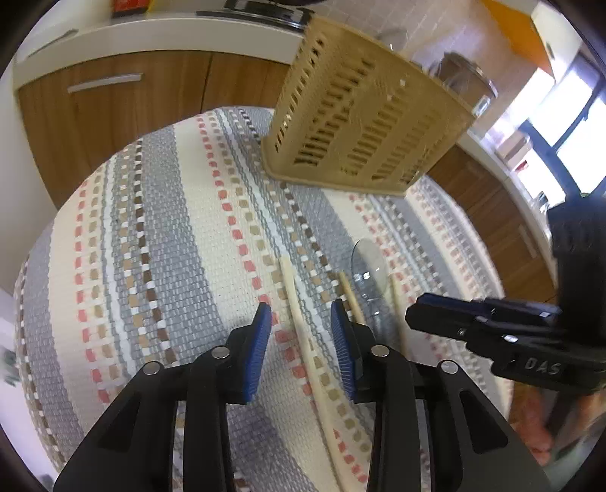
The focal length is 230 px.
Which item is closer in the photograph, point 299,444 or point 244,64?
point 299,444

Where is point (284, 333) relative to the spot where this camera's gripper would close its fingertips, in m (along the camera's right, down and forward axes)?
(-0.011, 0.018, 0.011)

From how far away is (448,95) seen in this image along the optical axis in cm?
13.2

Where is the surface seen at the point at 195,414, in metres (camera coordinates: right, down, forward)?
(-0.029, 0.044, 0.046)

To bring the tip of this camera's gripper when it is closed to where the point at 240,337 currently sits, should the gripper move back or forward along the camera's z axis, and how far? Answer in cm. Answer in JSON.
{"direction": "back", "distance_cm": 4.1}

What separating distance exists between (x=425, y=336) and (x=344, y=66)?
22.4 cm

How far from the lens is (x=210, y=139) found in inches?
7.92

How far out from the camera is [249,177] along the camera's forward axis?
194 mm

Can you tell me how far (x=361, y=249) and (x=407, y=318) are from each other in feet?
0.266

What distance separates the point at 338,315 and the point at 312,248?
0.270 feet

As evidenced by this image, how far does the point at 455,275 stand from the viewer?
0.242m

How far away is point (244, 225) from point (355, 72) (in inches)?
5.37

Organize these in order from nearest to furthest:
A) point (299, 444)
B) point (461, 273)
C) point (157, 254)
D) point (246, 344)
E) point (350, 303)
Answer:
point (246, 344)
point (299, 444)
point (157, 254)
point (350, 303)
point (461, 273)

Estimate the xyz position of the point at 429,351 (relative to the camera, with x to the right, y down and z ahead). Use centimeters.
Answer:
(11.5, 9.1, 17.4)

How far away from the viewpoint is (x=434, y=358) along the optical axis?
0.567 ft

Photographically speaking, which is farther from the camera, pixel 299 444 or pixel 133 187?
pixel 133 187

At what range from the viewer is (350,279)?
0.592 feet

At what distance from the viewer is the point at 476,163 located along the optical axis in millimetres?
557

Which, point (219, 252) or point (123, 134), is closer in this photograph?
point (219, 252)

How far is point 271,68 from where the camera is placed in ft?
0.876

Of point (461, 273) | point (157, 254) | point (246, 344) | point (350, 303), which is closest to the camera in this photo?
point (246, 344)

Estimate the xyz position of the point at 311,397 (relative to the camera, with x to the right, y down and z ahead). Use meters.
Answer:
(0.006, 0.093, 0.126)

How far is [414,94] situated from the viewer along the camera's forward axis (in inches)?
5.26

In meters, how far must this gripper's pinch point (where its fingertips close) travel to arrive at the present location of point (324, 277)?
0.048

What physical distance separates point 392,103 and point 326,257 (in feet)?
0.441

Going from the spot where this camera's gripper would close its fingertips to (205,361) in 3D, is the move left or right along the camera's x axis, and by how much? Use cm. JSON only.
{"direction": "left", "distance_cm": 3.4}

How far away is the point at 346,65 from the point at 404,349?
0.704 ft
